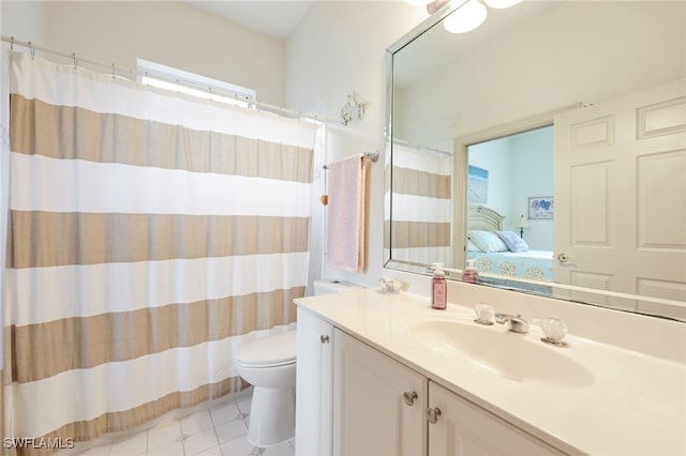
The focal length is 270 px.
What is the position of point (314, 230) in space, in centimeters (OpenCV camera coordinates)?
(-21, 2, 207)

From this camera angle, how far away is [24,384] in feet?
3.79

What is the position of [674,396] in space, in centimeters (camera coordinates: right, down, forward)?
(64, 33, 53)

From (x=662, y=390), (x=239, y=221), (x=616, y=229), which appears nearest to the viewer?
(x=662, y=390)

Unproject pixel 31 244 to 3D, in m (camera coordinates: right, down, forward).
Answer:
(-1.31, 0.07, 1.15)

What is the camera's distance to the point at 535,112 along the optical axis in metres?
0.90

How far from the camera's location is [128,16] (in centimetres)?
190

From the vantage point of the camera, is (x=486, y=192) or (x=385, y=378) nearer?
(x=385, y=378)

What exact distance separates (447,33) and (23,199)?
1.91m

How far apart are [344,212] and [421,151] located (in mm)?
562

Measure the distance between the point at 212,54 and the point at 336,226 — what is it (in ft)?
5.94

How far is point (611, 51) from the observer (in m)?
0.75

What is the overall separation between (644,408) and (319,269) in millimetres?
1706

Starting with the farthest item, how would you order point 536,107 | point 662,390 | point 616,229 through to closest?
1. point 536,107
2. point 616,229
3. point 662,390

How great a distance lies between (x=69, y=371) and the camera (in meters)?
1.25

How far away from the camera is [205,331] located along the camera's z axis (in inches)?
62.0

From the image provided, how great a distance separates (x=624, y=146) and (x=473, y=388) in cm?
75

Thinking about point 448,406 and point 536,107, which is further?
point 536,107

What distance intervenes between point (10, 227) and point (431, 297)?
5.73 ft

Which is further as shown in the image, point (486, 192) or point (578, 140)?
point (486, 192)

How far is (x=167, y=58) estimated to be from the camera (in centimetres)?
204

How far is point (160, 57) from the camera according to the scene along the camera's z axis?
2018mm

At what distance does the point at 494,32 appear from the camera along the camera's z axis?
1018mm
